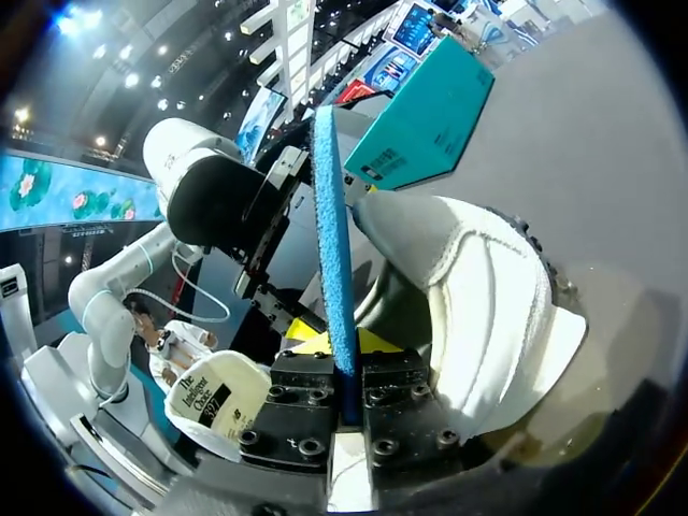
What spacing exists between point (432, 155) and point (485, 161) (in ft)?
0.30

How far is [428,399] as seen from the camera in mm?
60

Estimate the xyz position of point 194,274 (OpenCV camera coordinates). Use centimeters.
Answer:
(-201.4, 34.2, 245.9)

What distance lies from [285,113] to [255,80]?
1607 mm

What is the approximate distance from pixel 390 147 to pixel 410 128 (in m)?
0.08

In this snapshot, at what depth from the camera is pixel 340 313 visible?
0.08m

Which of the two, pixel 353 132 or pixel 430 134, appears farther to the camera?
pixel 353 132

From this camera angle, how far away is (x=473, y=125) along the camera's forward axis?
0.31 metres

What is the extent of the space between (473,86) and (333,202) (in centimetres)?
44.5

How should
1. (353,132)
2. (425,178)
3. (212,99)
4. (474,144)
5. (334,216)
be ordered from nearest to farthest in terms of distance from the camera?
(334,216)
(474,144)
(425,178)
(353,132)
(212,99)

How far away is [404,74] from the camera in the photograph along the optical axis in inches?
225.10

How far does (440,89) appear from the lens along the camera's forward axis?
293 millimetres

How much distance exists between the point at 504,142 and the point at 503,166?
4.9 cm

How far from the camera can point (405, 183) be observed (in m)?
0.48

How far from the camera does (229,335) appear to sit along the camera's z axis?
2.49 m

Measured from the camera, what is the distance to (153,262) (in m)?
0.45

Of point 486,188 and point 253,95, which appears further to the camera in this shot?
point 253,95

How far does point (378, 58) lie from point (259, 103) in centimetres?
431.1

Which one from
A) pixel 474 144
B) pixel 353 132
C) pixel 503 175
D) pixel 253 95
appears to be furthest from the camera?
pixel 253 95

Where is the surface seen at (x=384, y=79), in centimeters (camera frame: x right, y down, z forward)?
(114.6, -552.7, 589.5)

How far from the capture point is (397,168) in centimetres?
43.3

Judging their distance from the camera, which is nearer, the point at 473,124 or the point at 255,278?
the point at 255,278

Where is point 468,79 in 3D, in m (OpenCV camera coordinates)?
(0.227, -0.324, 0.301)
